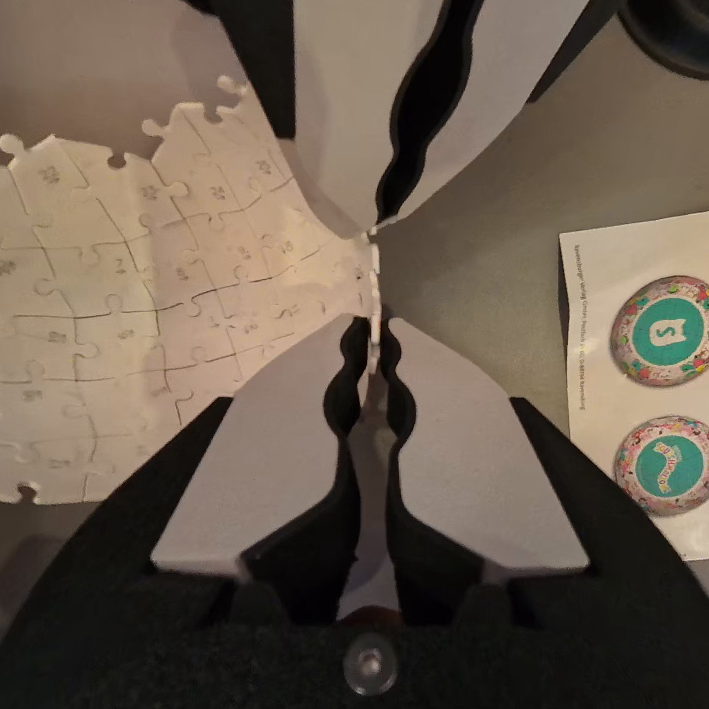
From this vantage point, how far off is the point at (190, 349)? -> 174 mm
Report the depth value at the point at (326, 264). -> 162 mm
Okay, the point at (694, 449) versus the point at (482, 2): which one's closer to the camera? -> the point at (482, 2)
